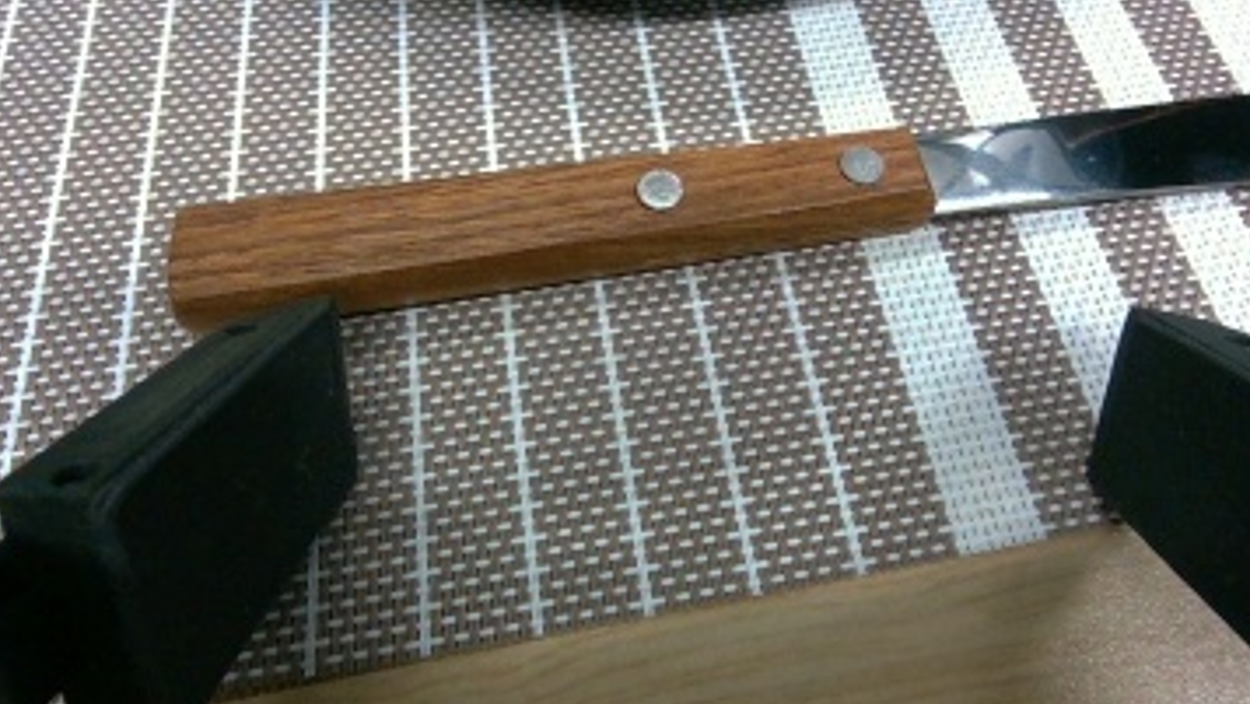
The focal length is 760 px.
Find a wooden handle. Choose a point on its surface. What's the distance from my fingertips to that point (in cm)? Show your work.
Where the fingertips would meet: at (716, 355), depth ≈ 11.4 cm
Wooden handle: at (488, 232), depth ≈ 9.6 cm
Ahead = object depth − fingertip depth = 9.6 − 11.4 = -1.8 cm
Right of the fingertips ≈ -3.0 cm
Down from the fingertips ≈ -1.7 cm
Straight-line distance = √(ahead² + right² + down²) = √((-1.8)² + (-3.0)² + (-1.7)²) = 3.9 cm
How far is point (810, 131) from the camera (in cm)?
11.7
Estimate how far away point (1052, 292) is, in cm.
10.6
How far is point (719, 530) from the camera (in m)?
0.092
